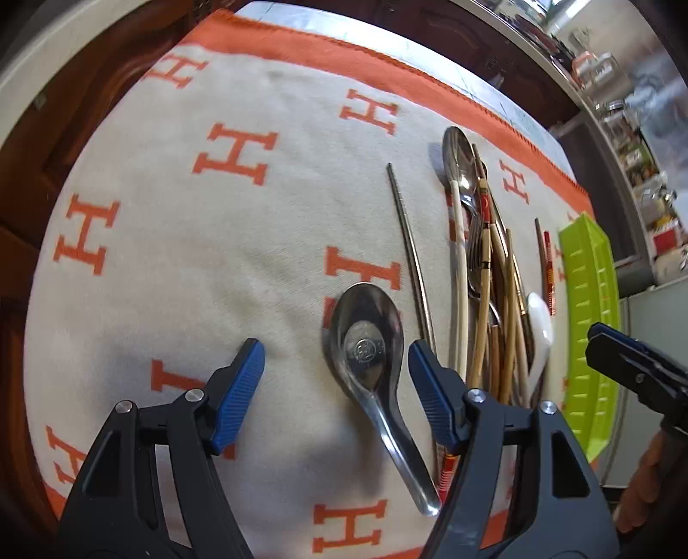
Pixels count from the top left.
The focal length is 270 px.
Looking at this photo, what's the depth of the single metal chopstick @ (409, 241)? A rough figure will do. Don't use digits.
One hundred fifty-two millimetres
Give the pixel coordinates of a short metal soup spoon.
(366, 340)
